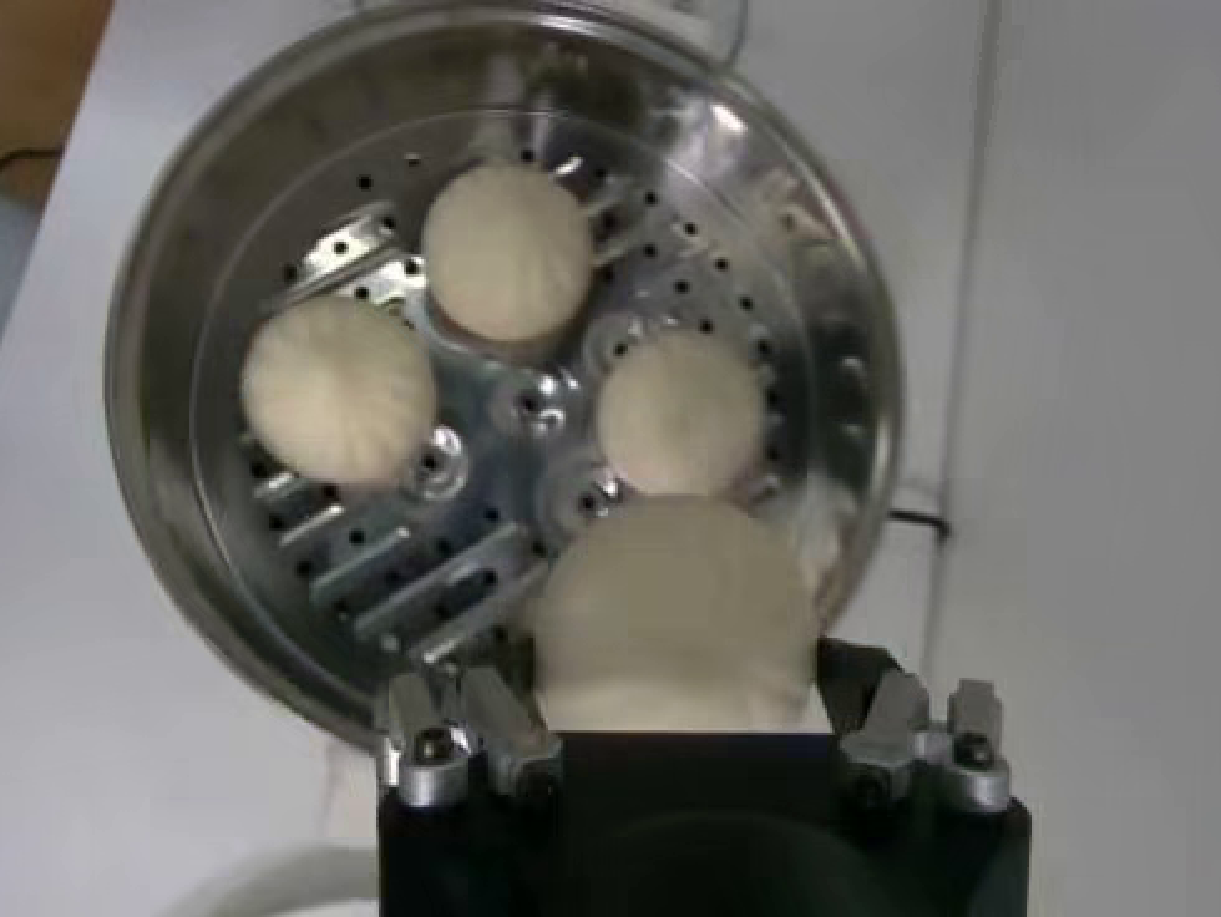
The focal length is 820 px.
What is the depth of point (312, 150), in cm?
35.2
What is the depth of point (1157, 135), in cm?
45.2
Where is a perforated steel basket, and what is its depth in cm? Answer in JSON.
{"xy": [337, 584], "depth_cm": 34.0}
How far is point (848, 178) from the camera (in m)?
0.59
